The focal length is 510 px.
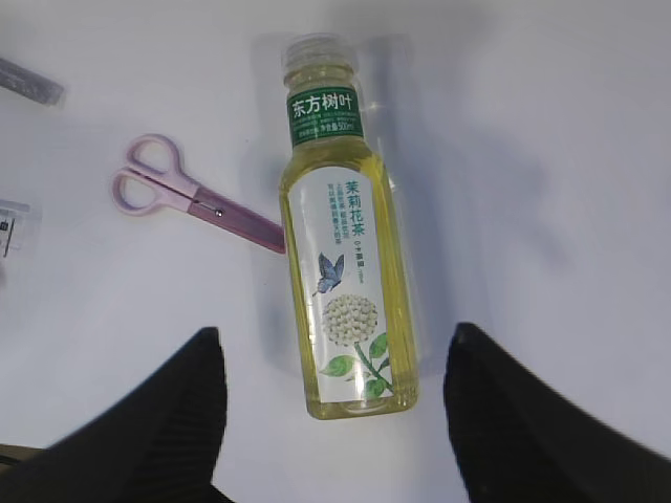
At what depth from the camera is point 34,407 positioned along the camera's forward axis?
334 millimetres

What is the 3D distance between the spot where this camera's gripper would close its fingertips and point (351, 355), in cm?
14.0

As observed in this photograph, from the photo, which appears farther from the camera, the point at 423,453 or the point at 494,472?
the point at 423,453

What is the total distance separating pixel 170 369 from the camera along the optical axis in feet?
0.32

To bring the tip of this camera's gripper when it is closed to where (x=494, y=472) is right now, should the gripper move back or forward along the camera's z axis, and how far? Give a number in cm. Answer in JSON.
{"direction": "back", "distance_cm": 3.1}

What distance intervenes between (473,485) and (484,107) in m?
0.26

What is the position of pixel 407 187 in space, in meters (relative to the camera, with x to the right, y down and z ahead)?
(0.043, -0.028, 0.319)

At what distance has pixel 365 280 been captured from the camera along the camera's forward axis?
0.26 metres

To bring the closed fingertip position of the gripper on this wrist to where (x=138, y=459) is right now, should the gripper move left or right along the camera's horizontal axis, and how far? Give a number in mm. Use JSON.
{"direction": "left", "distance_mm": 26}

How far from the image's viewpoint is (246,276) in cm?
32.6

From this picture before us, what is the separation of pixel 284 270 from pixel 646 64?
25.1cm

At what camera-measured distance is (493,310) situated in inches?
12.31

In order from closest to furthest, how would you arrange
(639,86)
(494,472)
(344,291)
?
(494,472) → (344,291) → (639,86)

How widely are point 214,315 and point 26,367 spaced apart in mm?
128

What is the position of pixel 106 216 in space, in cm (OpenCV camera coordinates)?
(-14.9, -1.0, 33.5)

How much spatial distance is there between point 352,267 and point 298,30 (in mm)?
165

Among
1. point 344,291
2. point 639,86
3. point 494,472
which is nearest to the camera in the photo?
point 494,472

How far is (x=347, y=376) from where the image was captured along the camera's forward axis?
0.840ft

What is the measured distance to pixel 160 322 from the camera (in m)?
0.33

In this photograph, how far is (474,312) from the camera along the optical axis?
0.31m

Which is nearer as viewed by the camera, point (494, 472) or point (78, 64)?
point (494, 472)

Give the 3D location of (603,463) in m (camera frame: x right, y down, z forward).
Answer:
(0.034, 0.030, 0.067)

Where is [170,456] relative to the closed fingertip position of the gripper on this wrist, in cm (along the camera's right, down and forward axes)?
(-2.6, 1.1, -3.7)

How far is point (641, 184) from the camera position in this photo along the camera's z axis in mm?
308

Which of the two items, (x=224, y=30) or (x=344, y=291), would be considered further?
(x=224, y=30)

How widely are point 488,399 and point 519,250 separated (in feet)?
0.78

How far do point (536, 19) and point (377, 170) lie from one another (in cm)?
14.7
